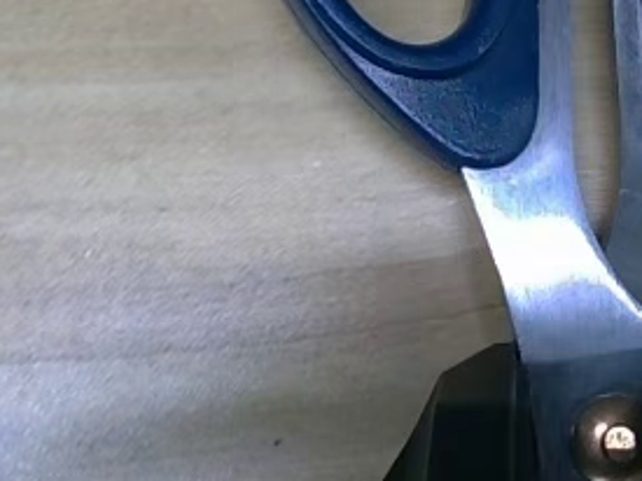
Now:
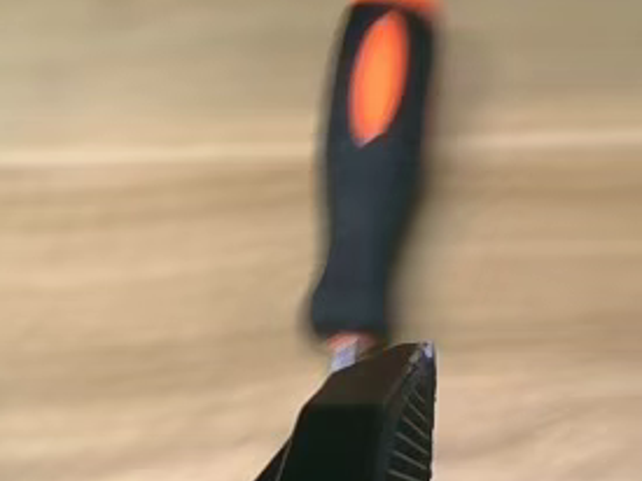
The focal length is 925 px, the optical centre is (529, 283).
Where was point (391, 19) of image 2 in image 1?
out of view
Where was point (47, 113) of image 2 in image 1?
out of view
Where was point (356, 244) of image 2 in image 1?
out of view
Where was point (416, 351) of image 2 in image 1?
on the gripper
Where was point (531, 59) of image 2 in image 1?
out of view
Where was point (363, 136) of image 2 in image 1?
out of view
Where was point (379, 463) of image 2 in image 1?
on the gripper
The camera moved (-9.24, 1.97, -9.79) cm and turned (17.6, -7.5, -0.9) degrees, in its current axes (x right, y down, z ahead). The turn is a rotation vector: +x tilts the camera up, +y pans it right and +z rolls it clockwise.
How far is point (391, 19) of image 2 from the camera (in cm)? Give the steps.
Same point in image 1: out of view, so can't triangulate
Estimated depth ≈ 20.4 cm
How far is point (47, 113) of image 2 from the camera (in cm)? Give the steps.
Same point in image 1: out of view, so can't triangulate
Estimated depth ≈ 22.4 cm
